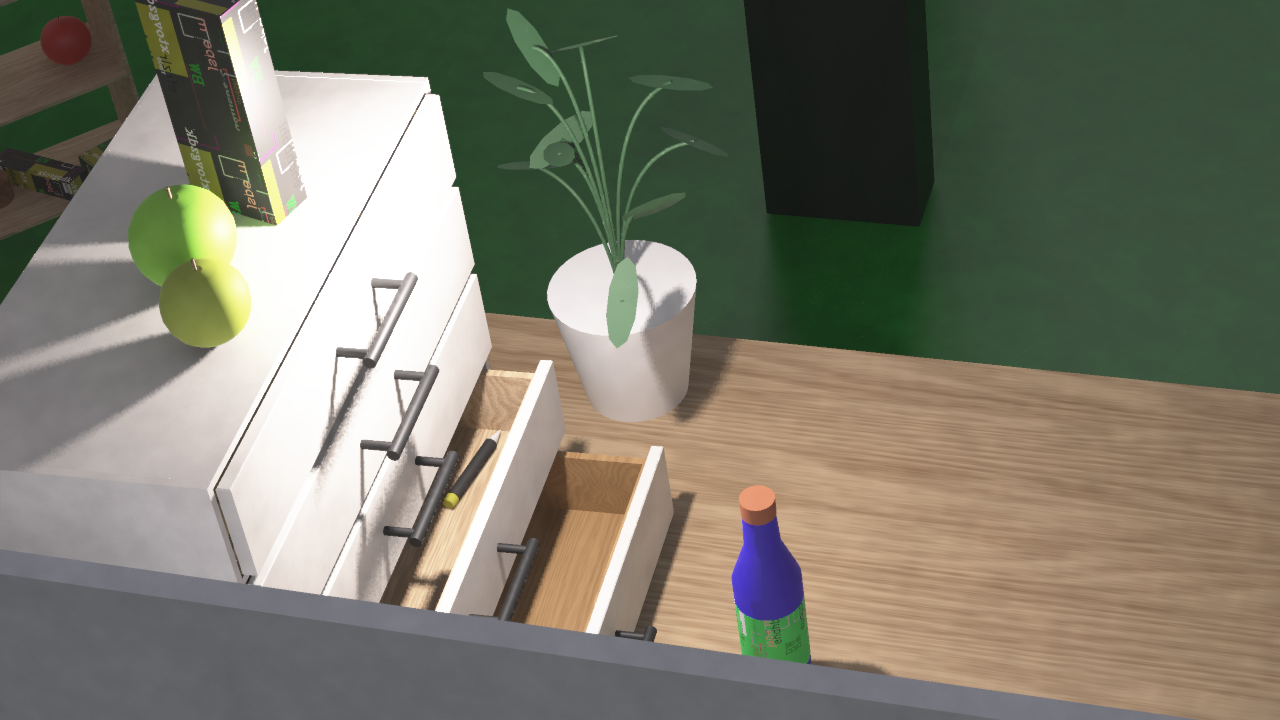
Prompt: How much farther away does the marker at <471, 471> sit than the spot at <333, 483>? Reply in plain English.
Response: The difference in camera distance, the marker at <471, 471> minus the spot at <333, 483>, is 0.35 m.

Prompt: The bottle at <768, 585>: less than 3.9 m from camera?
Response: yes

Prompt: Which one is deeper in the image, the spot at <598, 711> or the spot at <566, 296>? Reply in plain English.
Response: When the spot at <566, 296> and the spot at <598, 711> are compared by camera distance, the farther is the spot at <566, 296>.

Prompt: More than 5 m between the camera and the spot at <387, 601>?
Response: no

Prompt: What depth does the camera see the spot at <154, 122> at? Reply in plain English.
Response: The z-distance from the camera to the spot at <154, 122> is 2.05 m.

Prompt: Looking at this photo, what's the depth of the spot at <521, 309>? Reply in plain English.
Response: From where the picture was taken, the spot at <521, 309> is about 3.66 m away.

